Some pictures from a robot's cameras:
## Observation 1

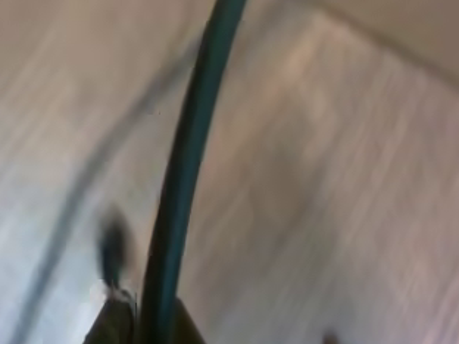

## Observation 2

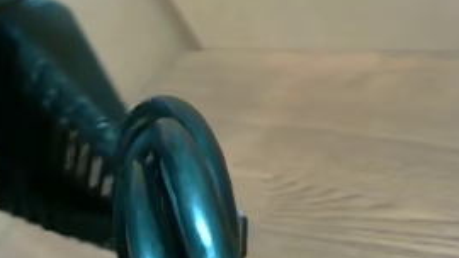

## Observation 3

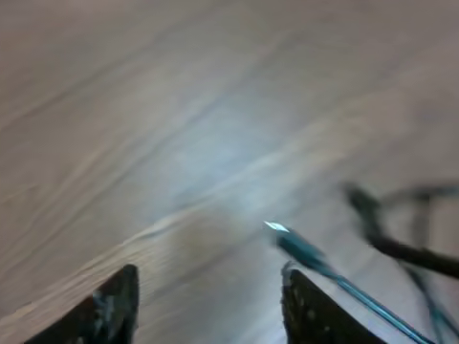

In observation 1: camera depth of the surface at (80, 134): 249 millimetres
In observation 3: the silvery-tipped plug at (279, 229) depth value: 389 millimetres
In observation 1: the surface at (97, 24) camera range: 257 millimetres
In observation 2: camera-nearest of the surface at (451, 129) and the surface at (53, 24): the surface at (53, 24)
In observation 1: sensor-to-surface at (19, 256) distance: 236 millimetres
